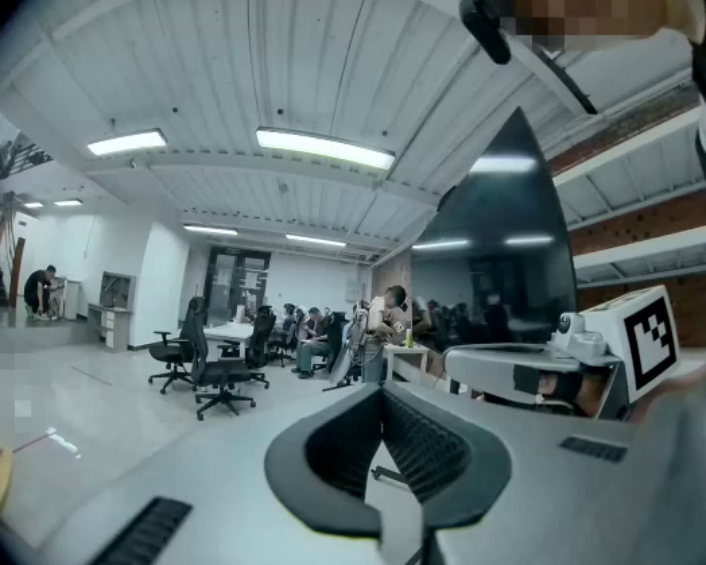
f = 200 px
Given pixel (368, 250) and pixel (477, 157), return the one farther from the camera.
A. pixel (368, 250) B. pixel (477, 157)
A. pixel (368, 250)
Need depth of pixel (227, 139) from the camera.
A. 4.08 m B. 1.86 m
B. 1.86 m
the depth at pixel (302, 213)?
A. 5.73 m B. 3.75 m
B. 3.75 m
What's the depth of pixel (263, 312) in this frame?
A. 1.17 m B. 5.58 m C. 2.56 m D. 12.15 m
C. 2.56 m
